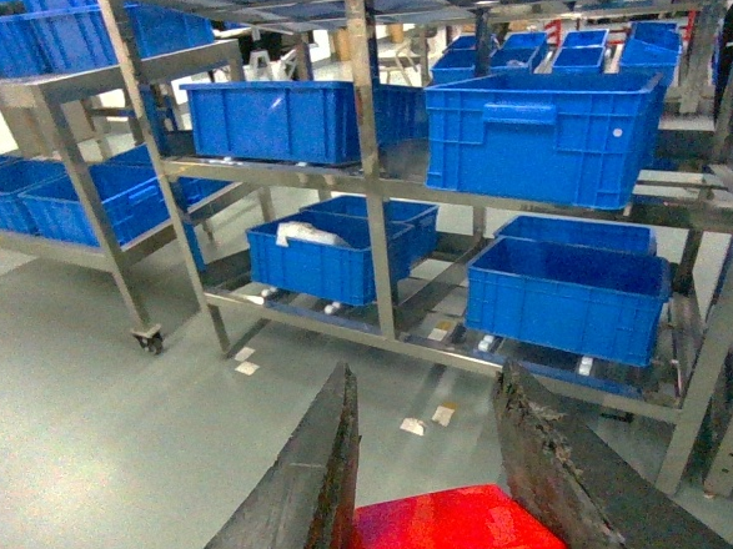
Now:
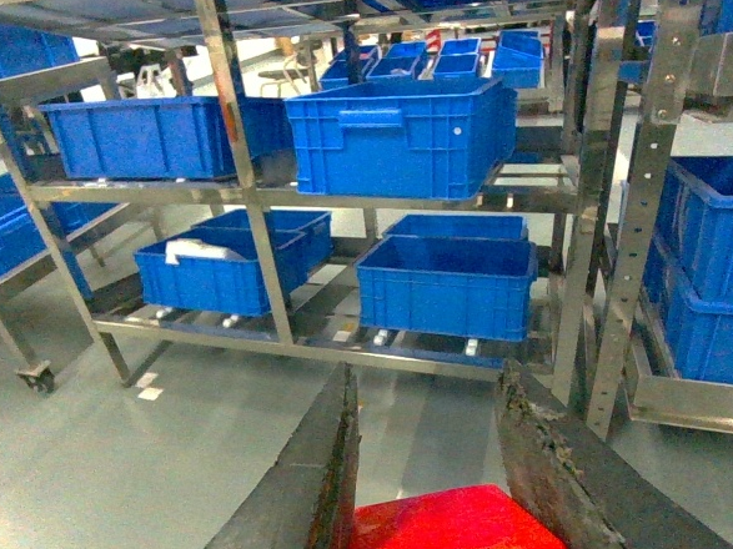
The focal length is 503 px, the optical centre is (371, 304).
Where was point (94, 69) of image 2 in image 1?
[226, 50]
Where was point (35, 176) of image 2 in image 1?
[168, 151]
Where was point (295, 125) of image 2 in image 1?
[432, 116]
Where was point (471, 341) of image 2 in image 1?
[585, 359]
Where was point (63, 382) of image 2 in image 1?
[170, 346]
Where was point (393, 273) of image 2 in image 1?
[508, 278]
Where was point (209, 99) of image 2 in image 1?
[341, 84]
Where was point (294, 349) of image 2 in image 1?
[392, 344]
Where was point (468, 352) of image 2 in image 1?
[581, 371]
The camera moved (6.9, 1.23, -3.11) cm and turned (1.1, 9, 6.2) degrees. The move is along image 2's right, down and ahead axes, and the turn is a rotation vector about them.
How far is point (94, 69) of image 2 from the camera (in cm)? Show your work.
Same point in image 1: (226, 50)
Lens distortion: small
Without the rotation = (226, 50) rotated by (-1.1, -9, -6.2) degrees = (109, 68)
Parallax in x = 109 - 94 = 15 px
Pixels from centre = 109 - 371 = -262 px
Depth = (focal length * move right - pixels from centre * move ahead) / parallax = (503 * 6.9 - (-262) * (-3.11)) / 15 = (3470.7 - 814.82) / 15 = 2655.88 / 15 = 177.1 cm
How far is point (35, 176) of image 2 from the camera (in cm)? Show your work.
Same point in image 1: (168, 151)
Lens distortion: small
Without the rotation = (168, 151) rotated by (-1.1, -9, -6.2) degrees = (54, 178)
Parallax in x = 54 - 35 = 19 px
Pixels from centre = 54 - 371 = -317 px
Depth = (focal length * move right - pixels from centre * move ahead) / parallax = (503 * 6.9 - (-317) * (-3.11)) / 19 = (3470.7 - 985.87) / 19 = 2484.83 / 19 = 130.8 cm
